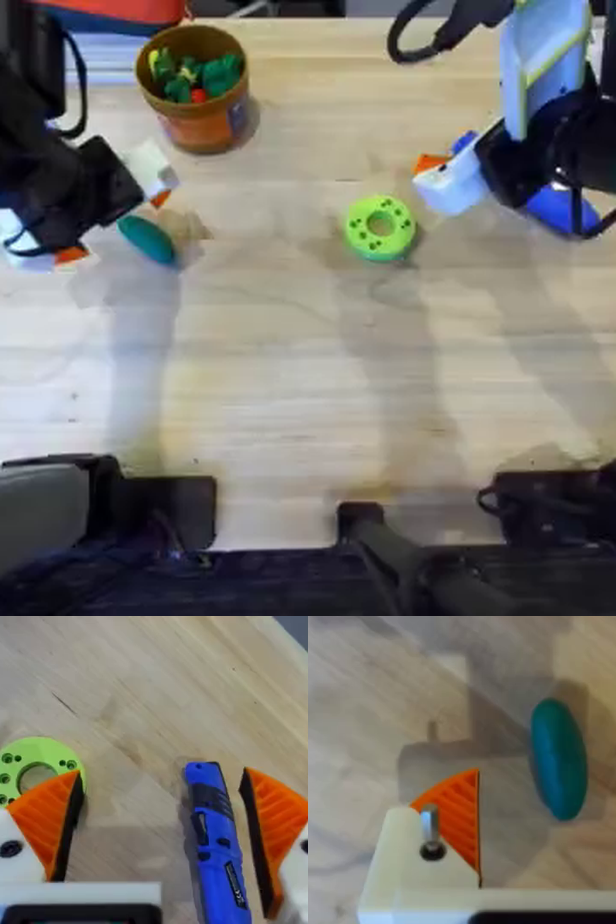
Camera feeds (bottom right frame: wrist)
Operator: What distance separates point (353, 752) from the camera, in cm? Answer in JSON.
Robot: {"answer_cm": 24}
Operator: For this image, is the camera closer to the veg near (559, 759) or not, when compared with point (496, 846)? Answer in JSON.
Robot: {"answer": true}
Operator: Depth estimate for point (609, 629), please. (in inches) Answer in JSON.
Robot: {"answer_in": 9}
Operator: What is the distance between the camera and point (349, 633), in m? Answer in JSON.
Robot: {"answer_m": 0.22}
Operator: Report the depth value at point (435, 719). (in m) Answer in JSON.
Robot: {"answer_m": 0.24}
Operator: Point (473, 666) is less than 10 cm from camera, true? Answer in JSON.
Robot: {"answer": false}
